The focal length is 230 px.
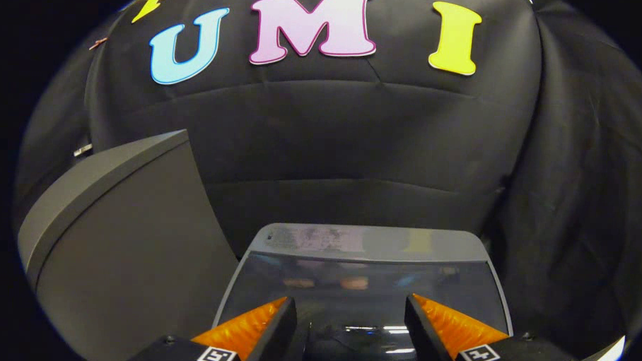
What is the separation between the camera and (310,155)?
2.234 ft

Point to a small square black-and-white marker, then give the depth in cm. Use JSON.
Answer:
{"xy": [217, 356], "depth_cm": 5.7}

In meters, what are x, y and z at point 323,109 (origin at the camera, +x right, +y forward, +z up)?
(0.002, 0.610, 0.225)

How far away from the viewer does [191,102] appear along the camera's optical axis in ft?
2.03

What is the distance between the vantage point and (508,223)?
0.63m

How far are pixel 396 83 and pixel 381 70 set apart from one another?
58 mm

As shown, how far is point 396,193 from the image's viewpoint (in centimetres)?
71.5

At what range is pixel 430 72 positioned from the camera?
0.52 metres

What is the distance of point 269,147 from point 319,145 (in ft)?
0.49

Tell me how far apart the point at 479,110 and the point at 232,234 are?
101.0 cm

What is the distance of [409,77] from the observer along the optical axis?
53.7cm

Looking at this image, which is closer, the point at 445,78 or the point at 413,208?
the point at 445,78

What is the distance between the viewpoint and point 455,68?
0.50 m

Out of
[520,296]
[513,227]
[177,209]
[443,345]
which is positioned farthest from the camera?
[513,227]

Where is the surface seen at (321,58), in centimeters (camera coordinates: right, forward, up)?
(-1.1, 53.8, 37.5)

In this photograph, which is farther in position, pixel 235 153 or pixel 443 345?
pixel 235 153

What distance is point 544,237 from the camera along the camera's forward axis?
43.5 centimetres

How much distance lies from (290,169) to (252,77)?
34.4 cm
